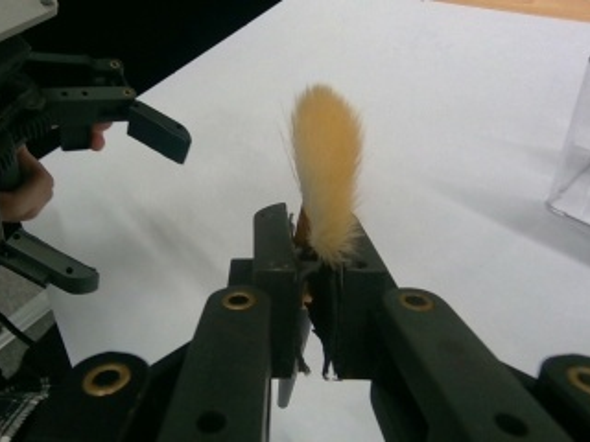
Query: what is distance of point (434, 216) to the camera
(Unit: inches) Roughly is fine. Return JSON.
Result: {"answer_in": 11}
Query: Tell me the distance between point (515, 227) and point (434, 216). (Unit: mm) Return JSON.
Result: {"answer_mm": 48}
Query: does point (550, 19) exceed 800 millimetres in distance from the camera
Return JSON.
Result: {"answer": false}
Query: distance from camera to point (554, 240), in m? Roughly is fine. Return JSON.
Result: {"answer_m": 0.25}
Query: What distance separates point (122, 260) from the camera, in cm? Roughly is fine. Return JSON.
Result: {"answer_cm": 33}
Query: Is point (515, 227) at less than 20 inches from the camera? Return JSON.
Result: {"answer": true}
